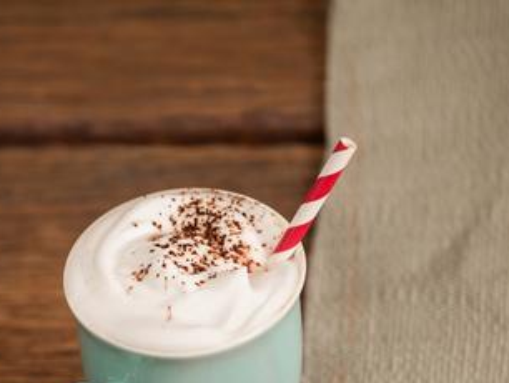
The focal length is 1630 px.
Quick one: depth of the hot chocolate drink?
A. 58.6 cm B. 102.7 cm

A

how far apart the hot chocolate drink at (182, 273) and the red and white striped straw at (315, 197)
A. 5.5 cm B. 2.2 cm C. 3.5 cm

A

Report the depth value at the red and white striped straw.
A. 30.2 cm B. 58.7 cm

B

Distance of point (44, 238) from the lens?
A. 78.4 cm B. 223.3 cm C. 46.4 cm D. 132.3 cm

A

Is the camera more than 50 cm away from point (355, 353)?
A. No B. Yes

B

